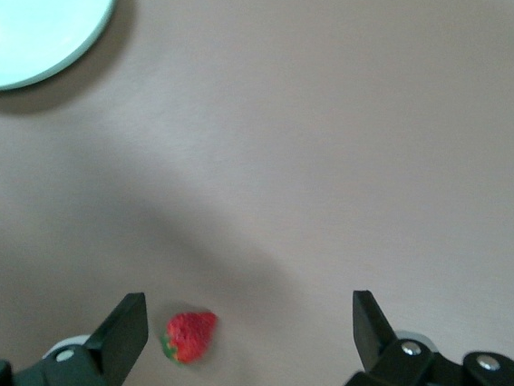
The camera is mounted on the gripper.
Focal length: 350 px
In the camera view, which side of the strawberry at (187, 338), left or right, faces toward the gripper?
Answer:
right
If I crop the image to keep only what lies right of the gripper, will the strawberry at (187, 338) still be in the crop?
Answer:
no
